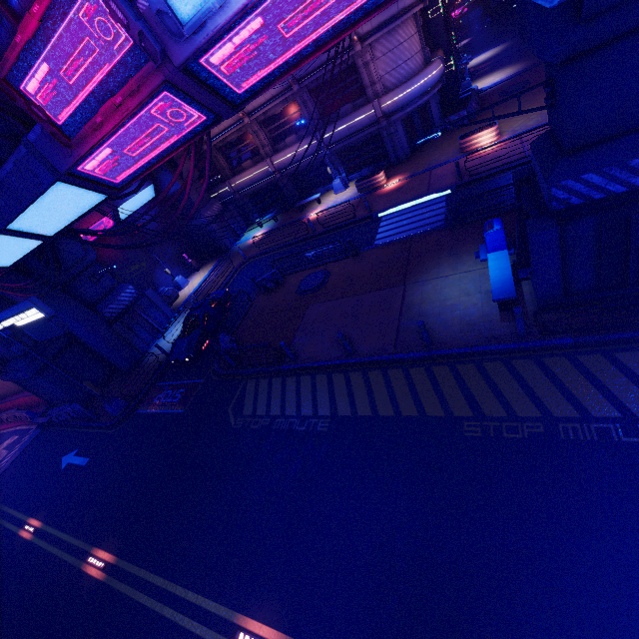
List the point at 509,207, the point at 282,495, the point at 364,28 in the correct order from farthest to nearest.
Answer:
the point at 364,28, the point at 509,207, the point at 282,495

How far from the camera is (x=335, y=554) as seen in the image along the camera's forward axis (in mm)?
7730

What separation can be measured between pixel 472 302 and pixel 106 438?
1878 cm

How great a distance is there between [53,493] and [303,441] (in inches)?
551

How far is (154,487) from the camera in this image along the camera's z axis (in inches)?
489

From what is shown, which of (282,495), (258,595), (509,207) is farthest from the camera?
(509,207)

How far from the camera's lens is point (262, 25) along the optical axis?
5.38m

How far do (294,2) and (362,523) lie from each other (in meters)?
10.6

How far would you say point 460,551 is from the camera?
666 centimetres

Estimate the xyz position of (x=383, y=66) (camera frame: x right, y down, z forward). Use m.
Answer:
(4.32, -16.98, 21.44)

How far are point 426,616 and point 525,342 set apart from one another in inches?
274

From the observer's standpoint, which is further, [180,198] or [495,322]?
[180,198]

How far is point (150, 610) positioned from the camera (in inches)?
353

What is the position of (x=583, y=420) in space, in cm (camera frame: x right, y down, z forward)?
(600, 230, 726)

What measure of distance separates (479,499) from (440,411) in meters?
2.37

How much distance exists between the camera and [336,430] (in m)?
10.2

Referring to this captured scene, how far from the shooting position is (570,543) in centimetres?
598

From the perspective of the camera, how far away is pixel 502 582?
6043mm

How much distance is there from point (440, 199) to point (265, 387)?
1403 centimetres

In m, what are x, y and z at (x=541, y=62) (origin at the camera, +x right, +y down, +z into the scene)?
(17.83, -20.63, 25.64)

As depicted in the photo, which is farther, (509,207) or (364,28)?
(364,28)

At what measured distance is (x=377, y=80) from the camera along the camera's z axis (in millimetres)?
21828

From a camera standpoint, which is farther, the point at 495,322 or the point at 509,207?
the point at 509,207
